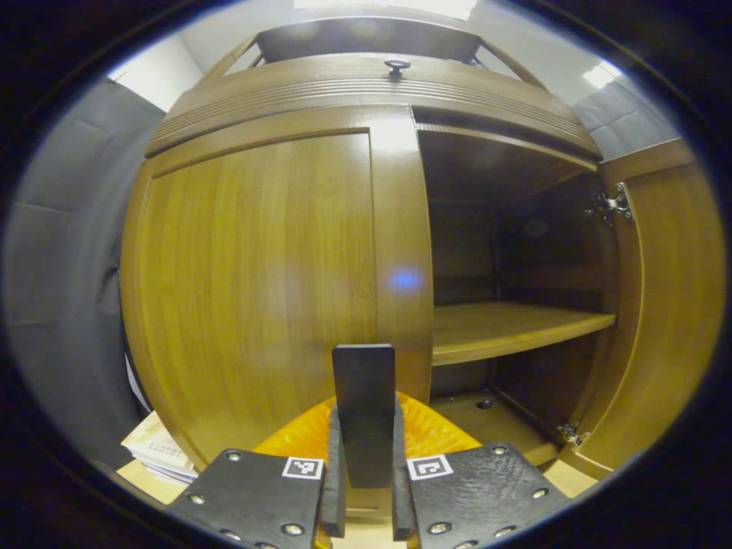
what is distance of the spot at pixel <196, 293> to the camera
Approximately 16 centimeters
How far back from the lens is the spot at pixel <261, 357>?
Approximately 15 centimeters
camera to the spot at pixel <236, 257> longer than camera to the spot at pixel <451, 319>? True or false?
False
